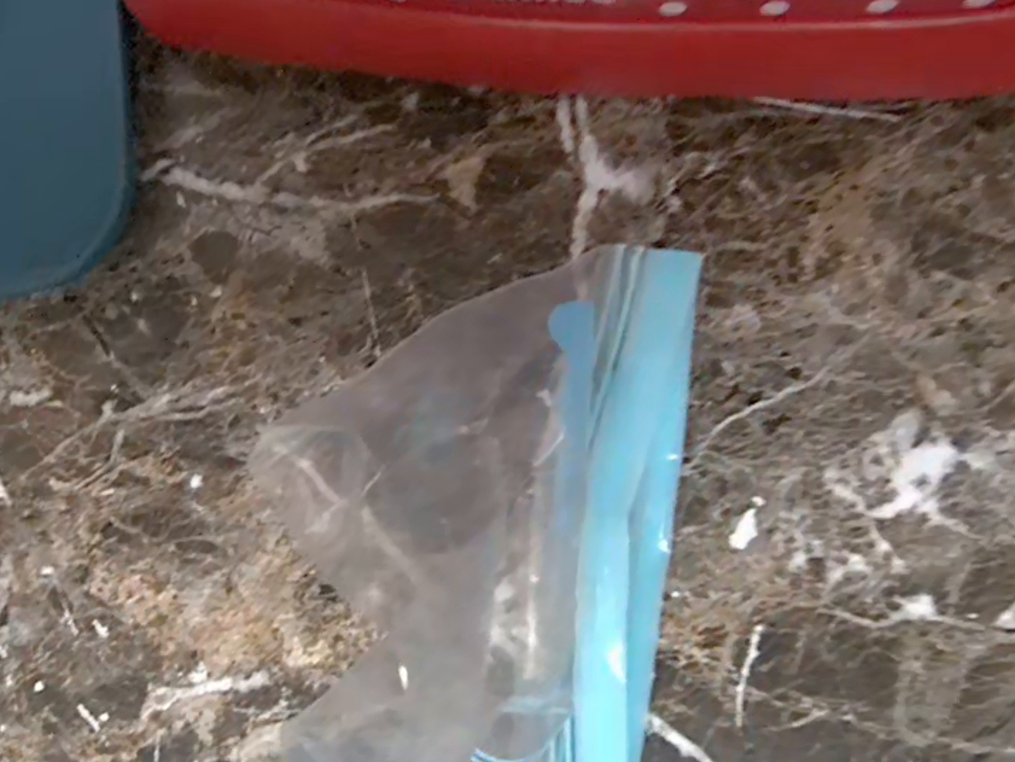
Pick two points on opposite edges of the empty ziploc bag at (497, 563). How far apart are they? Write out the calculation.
Real span ≈ 11.3 cm
Opposite edges: (297, 546), (666, 579)
Span in the image = √((666 - 297)² + (579 - 546)²) = 370 px
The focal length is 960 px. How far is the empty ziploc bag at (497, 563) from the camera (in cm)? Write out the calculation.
Depth = focal length · real span / span in the image = 960 · 11.3 / 370 = 29.3 cm
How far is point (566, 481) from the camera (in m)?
0.285
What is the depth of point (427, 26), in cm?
26.3
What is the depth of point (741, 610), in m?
0.273
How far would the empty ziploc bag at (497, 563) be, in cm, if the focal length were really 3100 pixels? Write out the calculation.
Depth = focal length · real span / span in the image = 3100 · 11.3 / 370 = 94.7 cm
